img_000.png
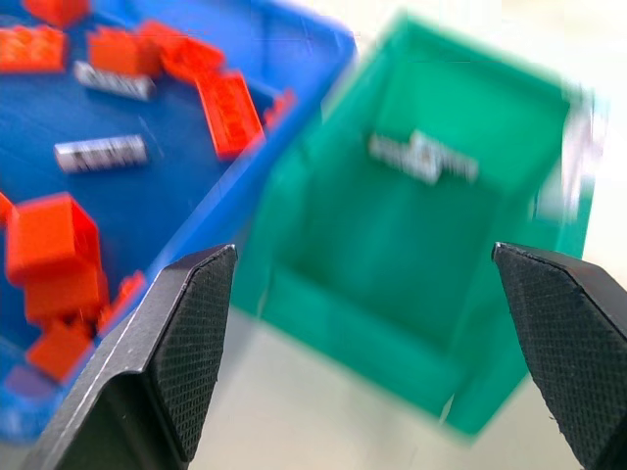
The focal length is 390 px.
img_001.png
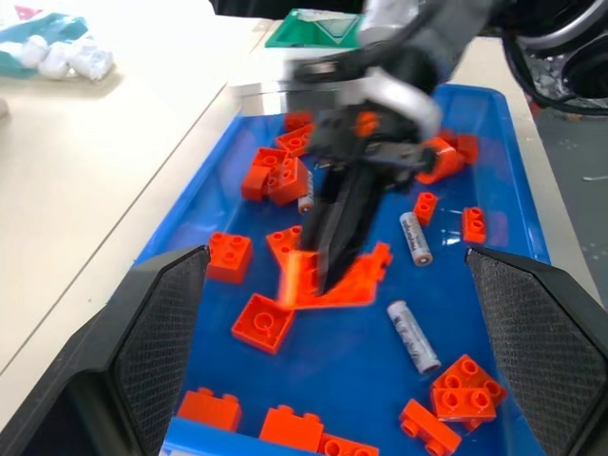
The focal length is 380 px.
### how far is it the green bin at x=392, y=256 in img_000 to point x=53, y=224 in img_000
Around 6.5 inches.

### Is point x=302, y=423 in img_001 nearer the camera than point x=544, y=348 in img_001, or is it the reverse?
Point x=544, y=348 in img_001.

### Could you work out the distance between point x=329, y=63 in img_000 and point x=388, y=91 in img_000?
Around 1.5 inches.

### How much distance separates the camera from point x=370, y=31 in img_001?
Around 8.0 inches.

